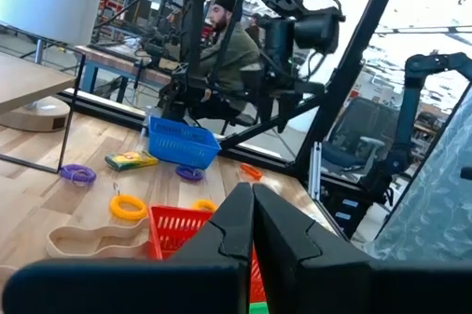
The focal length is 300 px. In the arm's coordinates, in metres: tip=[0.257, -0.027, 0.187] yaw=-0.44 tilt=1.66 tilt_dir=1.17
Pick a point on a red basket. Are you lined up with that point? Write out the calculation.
Red basket: at (178, 229)
Where the gripper would land, going straight down: below the picture
Offset right in the picture ≈ -0.012 m
Offset up in the picture ≈ 0.225 m
Picture right, in the arm's axes = (cos(yaw), sin(yaw)) = (cos(-0.44), sin(-0.44)) = (0.905, -0.426)
Picture up, in the arm's axes = (-sin(yaw), cos(yaw)) = (0.426, 0.905)
Move = offset right × picture right + offset up × picture up = -0.012 × (0.905, -0.426) + 0.225 × (0.426, 0.905) = (0.085, 0.209) m
Goal = tip + move = (0.257, -0.027) + (0.085, 0.209) = (0.342, 0.182) m
Length of the move = √(0.085² + 0.209²) = 0.226 m
Lined up (within 0.02 m)? 0.226 ≥ 0.02, so no
